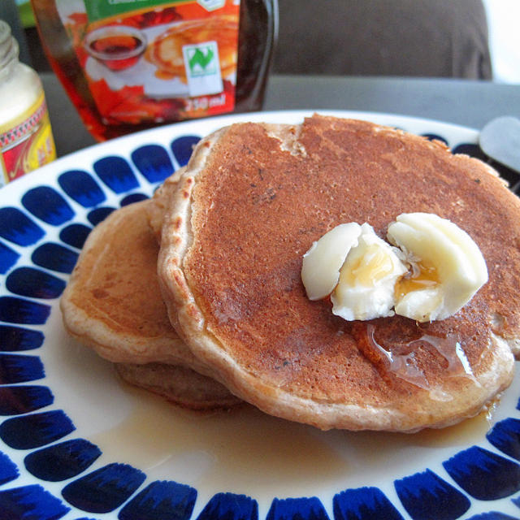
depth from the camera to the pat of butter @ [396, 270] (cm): 26.6
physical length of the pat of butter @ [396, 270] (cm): 5.5
